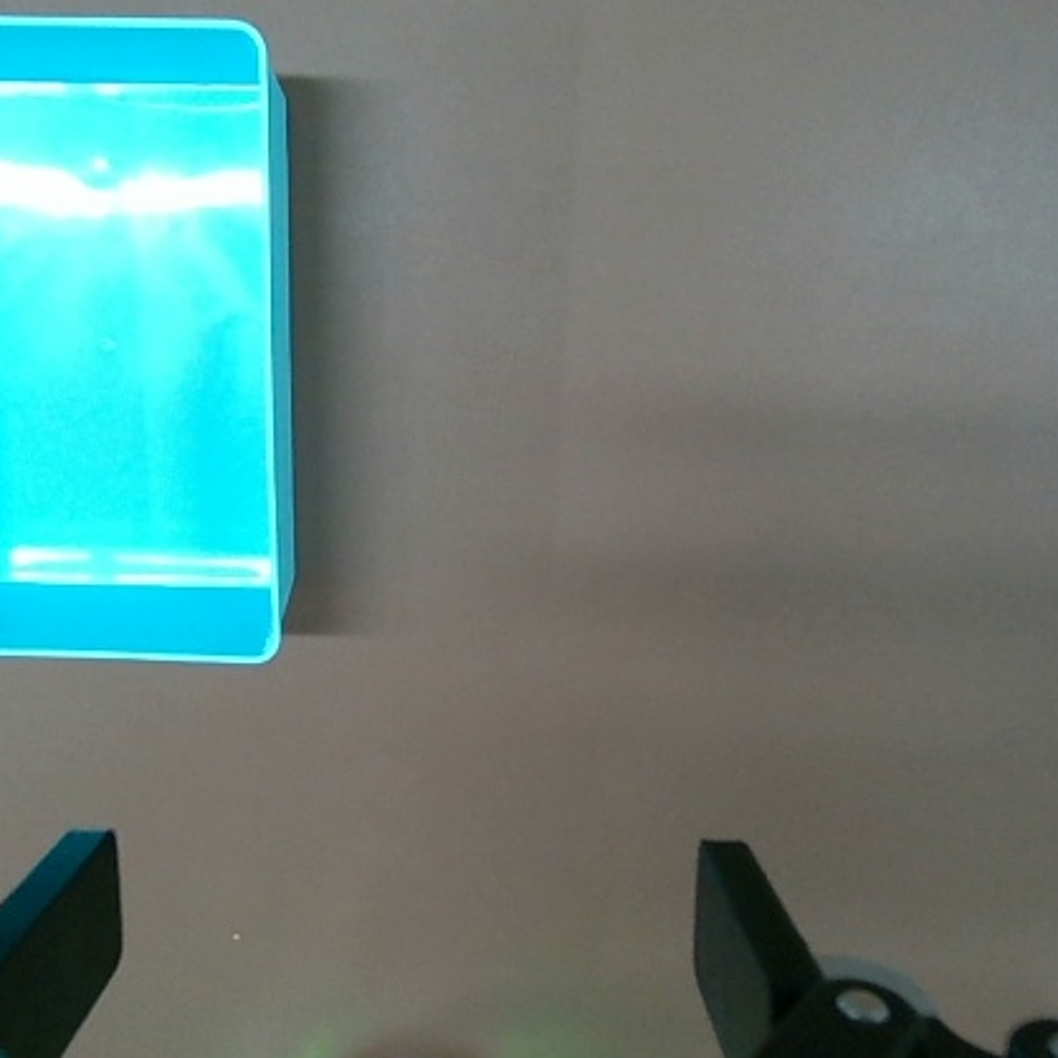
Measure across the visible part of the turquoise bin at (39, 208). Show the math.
True size ≈ 32.1 cm
Opposite edges: (21, 20), (31, 655)
Size in pixels = √((31 − 21)² + (655 − 20)²) = 635 px
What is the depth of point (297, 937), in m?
0.69
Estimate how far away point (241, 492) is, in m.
0.61
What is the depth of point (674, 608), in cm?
62.7
